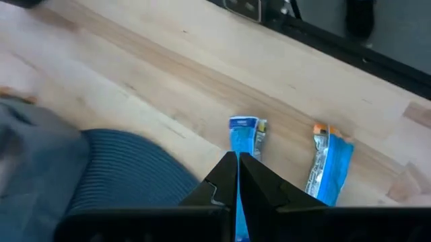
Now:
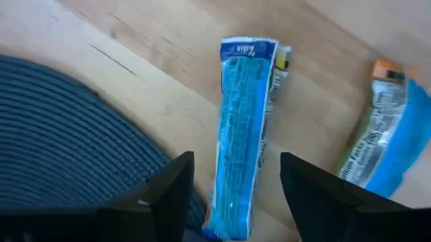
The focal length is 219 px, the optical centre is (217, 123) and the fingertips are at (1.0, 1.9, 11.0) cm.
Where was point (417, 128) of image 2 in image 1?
[337, 160]
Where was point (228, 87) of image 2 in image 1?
[233, 142]
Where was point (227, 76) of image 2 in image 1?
[233, 137]
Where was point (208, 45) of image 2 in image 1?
[223, 121]
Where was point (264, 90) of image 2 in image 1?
[251, 143]
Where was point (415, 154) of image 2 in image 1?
[341, 174]
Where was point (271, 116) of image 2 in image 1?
[259, 158]
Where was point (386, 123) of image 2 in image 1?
[322, 158]
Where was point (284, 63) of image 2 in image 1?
[263, 128]
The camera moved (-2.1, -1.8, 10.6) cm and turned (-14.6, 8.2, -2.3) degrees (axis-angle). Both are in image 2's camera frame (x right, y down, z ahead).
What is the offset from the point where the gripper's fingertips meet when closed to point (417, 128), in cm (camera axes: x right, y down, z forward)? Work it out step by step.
Same point in image 1: (337, 160)
Lens distortion: small
With the camera's turn undone = (337, 160) rotated by (14.6, -8.2, 2.3) degrees = (297, 107)
Shift in x = 297 - 417 = -120 px
Pixels from centre = 297 - 217 = 80 px
Depth = (focal length · move right - pixels from centre · move ahead) / shift = (219 · (-2.1) - 80 · 10.6) / (-120) = (-459.9 - 848) / (-120) = -1307.9 / (-120) = 10.9 cm
Right of the camera ≈ 10.1 cm
Down from the camera ≈ 0.2 cm
From the fingertips = (right, down, depth) - fingertips = (10.1, 0.2, 10.9) - (1.0, 1.9, 11.0) = (9.1, -1.7, -0.1) cm
Between the fingers? no
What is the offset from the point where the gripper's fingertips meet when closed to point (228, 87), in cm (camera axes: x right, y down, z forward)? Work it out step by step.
Same point in image 1: (233, 142)
Lens distortion: small
With the camera's turn undone = (233, 142) rotated by (14.6, -8.2, 2.3) degrees = (202, 86)
Shift in x = 202 - 228 = -26 px
Pixels from centre = 202 - 217 = -15 px
Depth = (focal length · move right - pixels from centre · move ahead) / shift = (219 · (-2.1) - (-15) · 10.6) / (-26) = (-459.9 - (-159)) / (-26) = -300.9 / (-26) = 11.6 cm
Right of the camera = (x - centre x) · depth / focal length = (228 - 217) · 11.6 / 219 = 0.6 cm
Down from the camera = (y - centre y) · depth / focal length = (87 - 123) · 11.6 / 219 = -1.9 cm
From the fingertips = (right, down, depth) - fingertips = (0.6, -1.9, 11.6) - (1.0, 1.9, 11.0) = (-0.4, -3.8, 0.6) cm
Between the fingers? no
